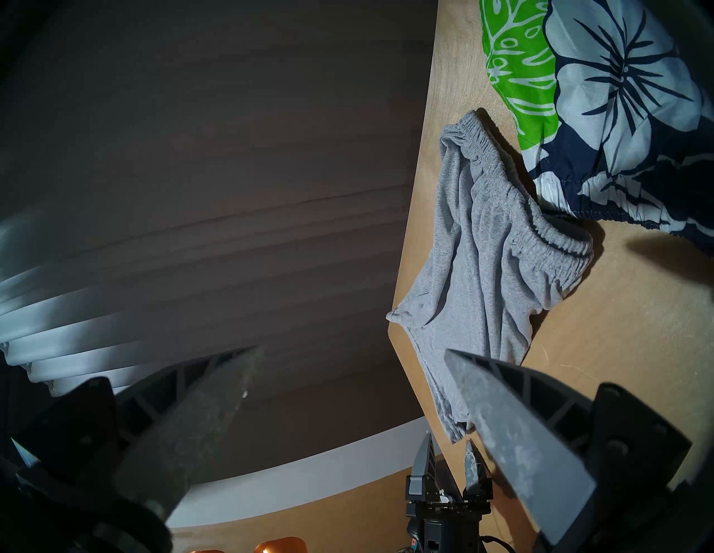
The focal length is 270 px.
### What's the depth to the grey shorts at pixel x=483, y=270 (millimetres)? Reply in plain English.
Relative to the camera, the grey shorts at pixel x=483, y=270 sits at a depth of 225 millimetres.

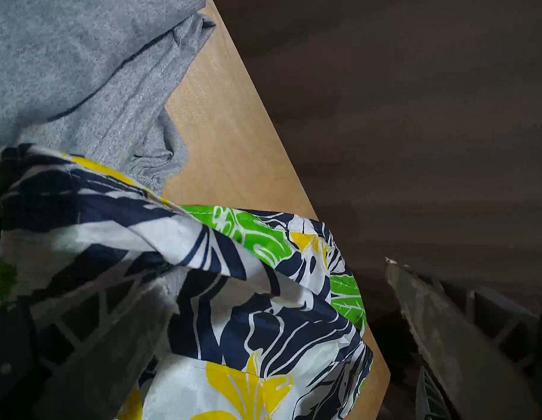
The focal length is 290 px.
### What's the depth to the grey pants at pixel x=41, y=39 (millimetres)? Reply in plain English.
Relative to the camera, the grey pants at pixel x=41, y=39 sits at a depth of 104 millimetres.

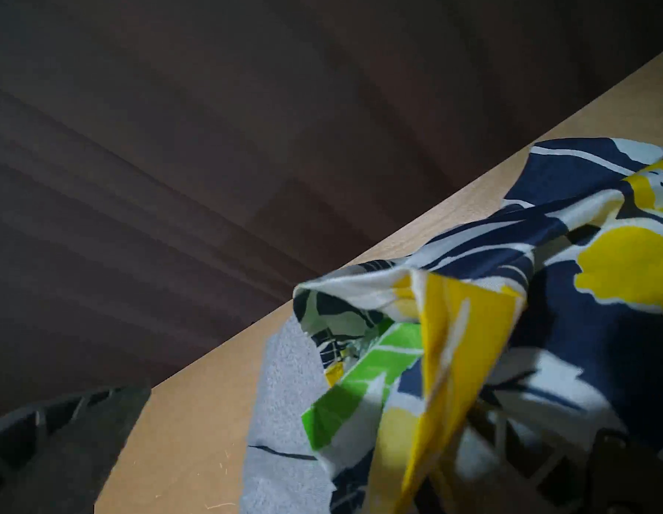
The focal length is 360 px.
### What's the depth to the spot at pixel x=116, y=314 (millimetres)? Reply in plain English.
Relative to the camera, the spot at pixel x=116, y=314 sits at a depth of 1070 millimetres.

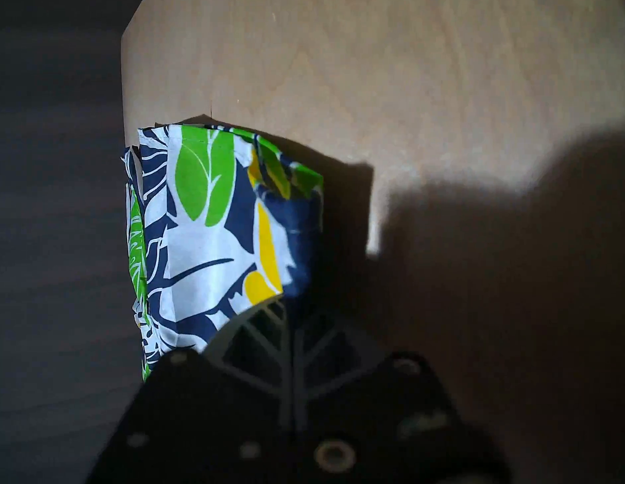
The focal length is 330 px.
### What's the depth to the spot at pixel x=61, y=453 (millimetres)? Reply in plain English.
Relative to the camera, the spot at pixel x=61, y=453 sits at a depth of 1076 millimetres.

